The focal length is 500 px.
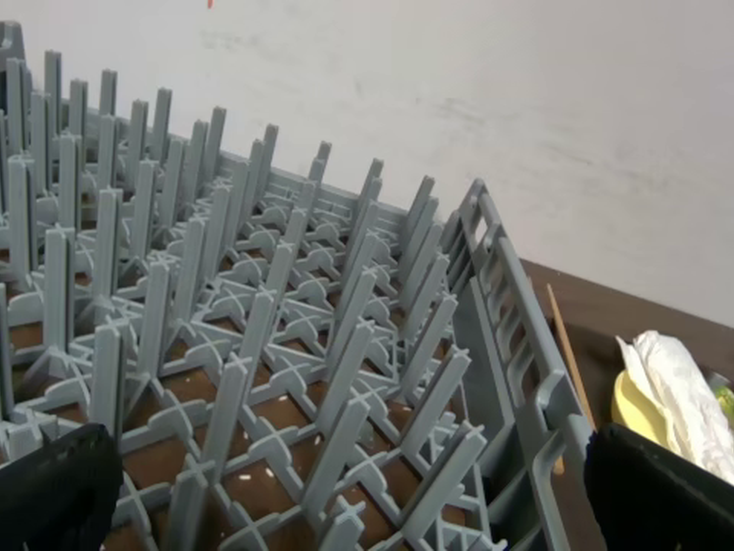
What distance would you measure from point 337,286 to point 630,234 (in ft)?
1.340

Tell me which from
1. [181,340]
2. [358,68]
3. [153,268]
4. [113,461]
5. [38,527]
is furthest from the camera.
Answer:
[358,68]

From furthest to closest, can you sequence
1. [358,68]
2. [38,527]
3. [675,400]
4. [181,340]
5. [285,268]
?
[358,68]
[675,400]
[285,268]
[181,340]
[38,527]

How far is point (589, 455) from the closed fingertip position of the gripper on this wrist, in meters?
0.048

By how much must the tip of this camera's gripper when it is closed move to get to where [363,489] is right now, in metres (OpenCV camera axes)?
(0.003, 0.083, 0.177)

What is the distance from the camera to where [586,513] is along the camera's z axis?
31.9 cm

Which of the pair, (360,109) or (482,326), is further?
(360,109)

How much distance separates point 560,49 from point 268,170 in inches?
13.08

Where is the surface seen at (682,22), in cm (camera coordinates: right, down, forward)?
(32.2, -25.8, 51.5)

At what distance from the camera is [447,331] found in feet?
1.374

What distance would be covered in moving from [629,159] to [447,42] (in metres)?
0.250

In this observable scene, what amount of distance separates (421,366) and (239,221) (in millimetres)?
192

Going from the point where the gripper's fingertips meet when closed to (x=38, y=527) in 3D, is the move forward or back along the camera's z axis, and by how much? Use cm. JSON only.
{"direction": "back", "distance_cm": 2.5}

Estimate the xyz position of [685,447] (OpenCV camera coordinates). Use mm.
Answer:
(243, 131, 386)

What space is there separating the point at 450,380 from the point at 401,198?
37.5 cm

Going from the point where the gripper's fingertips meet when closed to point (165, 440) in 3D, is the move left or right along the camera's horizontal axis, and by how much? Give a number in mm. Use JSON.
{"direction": "left", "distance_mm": 102}

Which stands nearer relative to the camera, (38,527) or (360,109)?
(38,527)

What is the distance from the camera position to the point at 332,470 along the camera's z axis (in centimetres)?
22.7

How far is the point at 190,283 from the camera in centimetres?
30.7

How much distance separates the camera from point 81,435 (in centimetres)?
8.2

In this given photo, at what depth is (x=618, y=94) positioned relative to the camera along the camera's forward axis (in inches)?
21.56

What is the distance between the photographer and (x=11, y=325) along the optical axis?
0.276m

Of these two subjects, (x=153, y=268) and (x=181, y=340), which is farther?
(x=181, y=340)

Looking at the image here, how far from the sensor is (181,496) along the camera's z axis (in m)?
0.159

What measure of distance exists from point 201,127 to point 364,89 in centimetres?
20.2

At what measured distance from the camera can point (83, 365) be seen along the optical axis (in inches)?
10.28

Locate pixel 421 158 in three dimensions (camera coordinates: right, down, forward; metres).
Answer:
(0.063, -0.137, 0.586)
